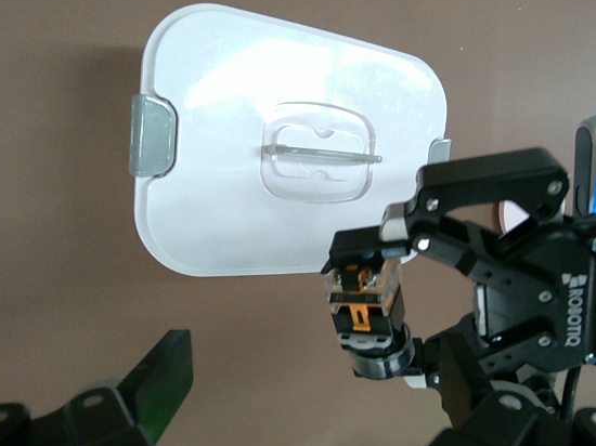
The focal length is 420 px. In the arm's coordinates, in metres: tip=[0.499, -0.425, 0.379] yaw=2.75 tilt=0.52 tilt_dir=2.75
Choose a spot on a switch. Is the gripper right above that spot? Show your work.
Switch: at (365, 304)
Going straight down, the gripper lands at: (197, 250)
Offset right in the picture ~ 0.025 m
Offset up in the picture ~ 0.015 m (measured parallel to the ground, though from here the point appears below the landing spot)
Picture right, in the arm's axes = (cos(yaw), sin(yaw)) = (cos(2.75), sin(2.75)) = (-0.924, 0.382)
Picture up, in the arm's axes = (-sin(yaw), cos(yaw)) = (-0.382, -0.924)
Move = offset right * picture right + offset up * picture up = 0.025 * (-0.924, 0.382) + 0.015 * (-0.382, -0.924) = (-0.029, -0.004) m
Goal = tip + move = (0.499, -0.425) + (-0.029, -0.004) = (0.470, -0.429) m
Length of the move = sqrt((-0.029)**2 + (-0.004)**2) = 0.029 m
Lined up (within 0.02 m)? 0.029 >= 0.02, so no
